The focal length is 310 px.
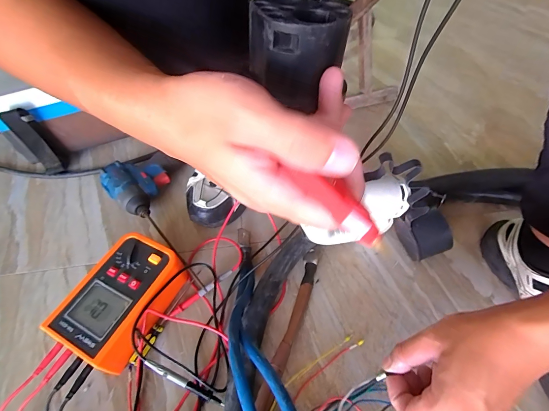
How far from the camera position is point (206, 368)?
0.381 metres

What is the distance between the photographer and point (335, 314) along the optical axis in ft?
1.373

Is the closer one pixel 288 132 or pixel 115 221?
pixel 288 132

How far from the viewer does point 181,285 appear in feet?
1.477

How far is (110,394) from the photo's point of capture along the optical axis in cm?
37.6

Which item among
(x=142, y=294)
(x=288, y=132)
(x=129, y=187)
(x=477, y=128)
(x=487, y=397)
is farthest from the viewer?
(x=477, y=128)

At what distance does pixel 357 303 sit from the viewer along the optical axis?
42.8 centimetres

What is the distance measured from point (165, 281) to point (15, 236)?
344mm

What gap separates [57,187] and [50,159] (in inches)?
2.22

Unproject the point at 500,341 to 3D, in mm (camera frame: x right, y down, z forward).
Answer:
(168, 101, 228)

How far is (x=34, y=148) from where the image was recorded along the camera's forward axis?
57.5cm

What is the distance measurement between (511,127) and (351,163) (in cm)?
71.2

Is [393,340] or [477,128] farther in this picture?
[477,128]

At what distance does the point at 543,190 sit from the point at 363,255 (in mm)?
233

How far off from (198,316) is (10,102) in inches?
19.26

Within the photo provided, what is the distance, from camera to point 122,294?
38.8 cm

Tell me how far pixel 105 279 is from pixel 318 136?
383 mm

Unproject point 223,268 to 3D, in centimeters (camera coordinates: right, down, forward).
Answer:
(-7.9, 9.7, 46.8)

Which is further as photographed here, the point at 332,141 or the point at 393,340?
the point at 393,340

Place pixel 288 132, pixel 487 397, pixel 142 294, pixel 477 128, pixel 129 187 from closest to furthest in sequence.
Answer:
pixel 288 132, pixel 487 397, pixel 142 294, pixel 129 187, pixel 477 128

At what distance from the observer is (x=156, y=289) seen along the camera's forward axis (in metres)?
0.392

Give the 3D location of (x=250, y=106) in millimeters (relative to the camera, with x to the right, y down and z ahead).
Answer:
(-11, -45, 140)

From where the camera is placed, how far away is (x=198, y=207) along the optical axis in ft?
1.559
